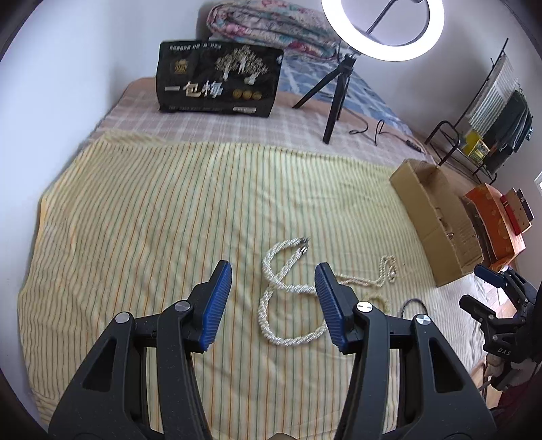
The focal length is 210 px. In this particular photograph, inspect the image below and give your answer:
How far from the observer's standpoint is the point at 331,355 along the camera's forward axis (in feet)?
0.620

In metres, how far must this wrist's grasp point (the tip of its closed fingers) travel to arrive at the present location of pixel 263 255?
0.108

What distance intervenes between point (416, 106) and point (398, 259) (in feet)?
6.807

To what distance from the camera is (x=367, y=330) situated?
6.1 centimetres

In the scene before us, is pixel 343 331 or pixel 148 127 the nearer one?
pixel 343 331

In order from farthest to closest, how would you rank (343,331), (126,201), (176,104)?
(176,104), (126,201), (343,331)

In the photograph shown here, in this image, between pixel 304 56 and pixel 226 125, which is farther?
pixel 304 56

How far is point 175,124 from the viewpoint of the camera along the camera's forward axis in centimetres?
32.7

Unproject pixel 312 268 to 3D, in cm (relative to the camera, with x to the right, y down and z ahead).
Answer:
(4.9, 6.6, 24.4)

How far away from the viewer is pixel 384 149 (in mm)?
480

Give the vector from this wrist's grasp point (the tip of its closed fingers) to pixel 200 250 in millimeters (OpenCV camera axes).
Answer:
(-79, 7, 89)

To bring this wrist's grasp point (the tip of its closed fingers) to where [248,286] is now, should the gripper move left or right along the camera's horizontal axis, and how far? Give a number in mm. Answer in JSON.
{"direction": "left", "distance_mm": 25}

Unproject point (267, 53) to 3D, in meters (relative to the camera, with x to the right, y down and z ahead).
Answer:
(-0.008, -0.299, 0.305)

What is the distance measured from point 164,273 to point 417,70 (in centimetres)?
217.6

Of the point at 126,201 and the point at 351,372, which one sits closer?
the point at 351,372

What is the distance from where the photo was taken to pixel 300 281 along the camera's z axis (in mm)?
232

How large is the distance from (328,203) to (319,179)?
48mm

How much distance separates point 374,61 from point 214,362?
1.961m

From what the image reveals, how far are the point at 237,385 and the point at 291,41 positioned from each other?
1.249m

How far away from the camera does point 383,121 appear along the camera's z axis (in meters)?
0.648

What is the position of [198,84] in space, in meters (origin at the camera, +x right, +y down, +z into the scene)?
(-0.137, -0.241, 0.317)

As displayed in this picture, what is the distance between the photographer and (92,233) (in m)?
0.185

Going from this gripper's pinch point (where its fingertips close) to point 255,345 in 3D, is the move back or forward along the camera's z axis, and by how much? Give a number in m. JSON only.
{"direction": "forward", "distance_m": 0.050}

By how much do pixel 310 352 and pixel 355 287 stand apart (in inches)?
4.01

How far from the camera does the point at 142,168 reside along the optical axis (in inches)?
9.98

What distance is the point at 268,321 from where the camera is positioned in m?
0.198

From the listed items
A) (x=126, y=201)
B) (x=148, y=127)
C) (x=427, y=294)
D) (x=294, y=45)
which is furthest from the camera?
(x=294, y=45)
